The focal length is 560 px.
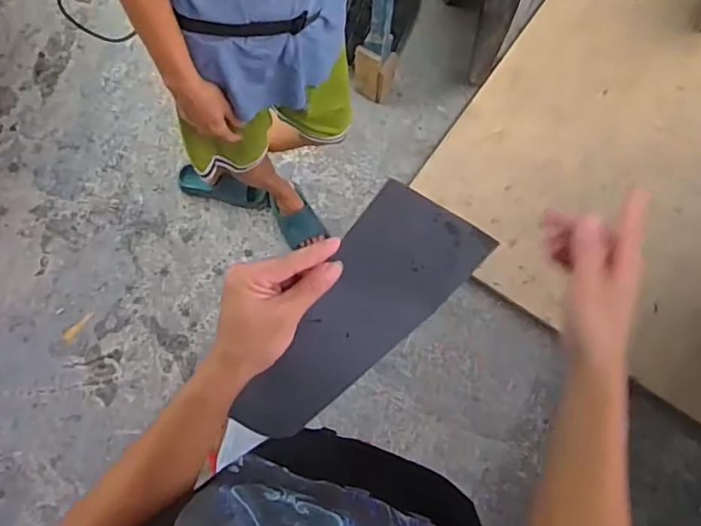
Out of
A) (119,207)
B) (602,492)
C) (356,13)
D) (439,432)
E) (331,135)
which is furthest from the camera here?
(356,13)

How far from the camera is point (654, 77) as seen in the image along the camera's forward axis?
5.990 ft

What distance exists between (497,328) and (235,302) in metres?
1.22

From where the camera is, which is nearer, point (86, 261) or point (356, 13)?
point (86, 261)

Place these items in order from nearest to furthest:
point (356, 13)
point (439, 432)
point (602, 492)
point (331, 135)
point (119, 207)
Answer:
point (602, 492), point (331, 135), point (439, 432), point (119, 207), point (356, 13)

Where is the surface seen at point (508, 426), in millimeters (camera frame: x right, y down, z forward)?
(417, 433, 1470)

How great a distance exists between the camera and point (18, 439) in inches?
56.91

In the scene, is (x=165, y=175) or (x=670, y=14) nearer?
(x=165, y=175)

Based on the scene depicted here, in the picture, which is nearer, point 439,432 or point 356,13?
point 439,432

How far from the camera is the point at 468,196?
1.65m

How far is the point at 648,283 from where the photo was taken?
5.202 feet

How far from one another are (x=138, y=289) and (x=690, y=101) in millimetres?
1795

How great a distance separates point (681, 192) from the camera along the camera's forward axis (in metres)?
1.70

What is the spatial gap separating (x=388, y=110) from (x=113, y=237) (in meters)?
0.92

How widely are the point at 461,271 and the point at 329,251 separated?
0.11m

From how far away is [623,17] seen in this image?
74.23 inches

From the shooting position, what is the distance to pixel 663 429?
1457mm

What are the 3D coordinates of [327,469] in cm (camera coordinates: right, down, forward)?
(-2.5, 22.4, 60.3)

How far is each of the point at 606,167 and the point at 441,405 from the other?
907 mm

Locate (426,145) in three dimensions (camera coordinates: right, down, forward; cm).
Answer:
(23.8, -36.6, 172.7)

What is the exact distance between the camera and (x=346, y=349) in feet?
1.67

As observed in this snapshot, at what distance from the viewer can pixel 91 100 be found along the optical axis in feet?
5.78

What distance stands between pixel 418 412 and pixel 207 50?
3.543 ft
